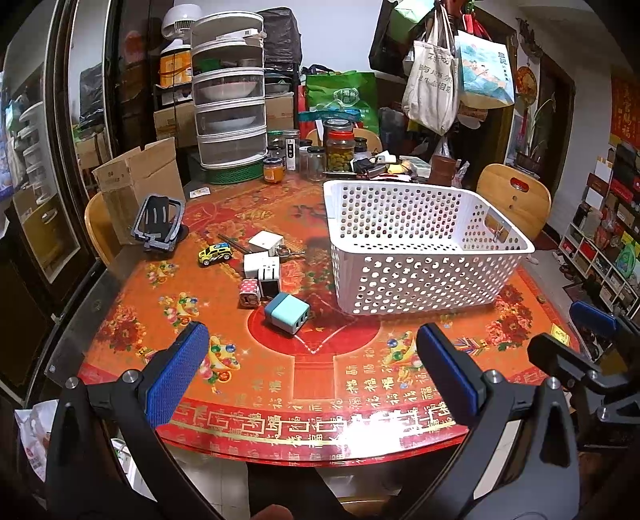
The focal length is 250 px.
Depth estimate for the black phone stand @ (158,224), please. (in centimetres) approximately 43.7 centimetres
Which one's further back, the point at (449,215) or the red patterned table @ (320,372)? the point at (449,215)
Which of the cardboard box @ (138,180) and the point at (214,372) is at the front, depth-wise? the point at (214,372)
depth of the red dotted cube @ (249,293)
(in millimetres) approximately 327 millimetres
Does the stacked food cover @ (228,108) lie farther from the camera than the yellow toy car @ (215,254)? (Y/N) Y
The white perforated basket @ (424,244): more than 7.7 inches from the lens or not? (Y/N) Y
